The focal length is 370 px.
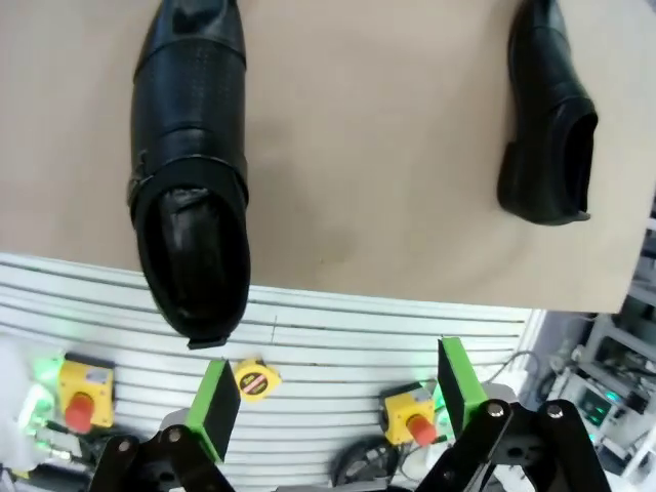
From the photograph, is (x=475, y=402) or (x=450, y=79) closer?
(x=475, y=402)

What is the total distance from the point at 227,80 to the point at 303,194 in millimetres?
122

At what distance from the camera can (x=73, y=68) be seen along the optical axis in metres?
0.223

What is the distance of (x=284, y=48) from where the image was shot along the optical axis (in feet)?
0.894

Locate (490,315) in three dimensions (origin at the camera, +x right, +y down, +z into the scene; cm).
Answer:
(28.2, 11.0, 60.8)

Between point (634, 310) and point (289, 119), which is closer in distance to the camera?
point (289, 119)

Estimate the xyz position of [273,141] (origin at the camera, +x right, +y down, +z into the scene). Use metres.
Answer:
(-0.046, -0.090, 0.293)

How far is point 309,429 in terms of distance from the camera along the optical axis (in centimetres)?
56.4

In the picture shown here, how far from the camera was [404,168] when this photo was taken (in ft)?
1.096

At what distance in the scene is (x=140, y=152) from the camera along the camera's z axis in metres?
0.203

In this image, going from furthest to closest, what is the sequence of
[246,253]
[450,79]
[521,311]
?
[521,311] > [450,79] > [246,253]

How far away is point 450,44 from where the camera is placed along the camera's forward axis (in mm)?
311

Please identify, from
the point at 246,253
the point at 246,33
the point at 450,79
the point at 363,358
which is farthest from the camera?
the point at 363,358

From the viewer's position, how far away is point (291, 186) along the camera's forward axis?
1.012ft

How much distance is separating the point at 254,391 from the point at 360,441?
241mm

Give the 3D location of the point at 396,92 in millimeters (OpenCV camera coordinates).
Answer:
(60, -143, 311)

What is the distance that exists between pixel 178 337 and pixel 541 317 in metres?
0.658

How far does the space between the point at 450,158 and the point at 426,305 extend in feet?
0.911

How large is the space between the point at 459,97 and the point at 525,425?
0.321 meters

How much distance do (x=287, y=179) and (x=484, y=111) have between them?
0.704ft

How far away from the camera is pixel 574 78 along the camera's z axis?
278 mm

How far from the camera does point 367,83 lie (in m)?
0.301
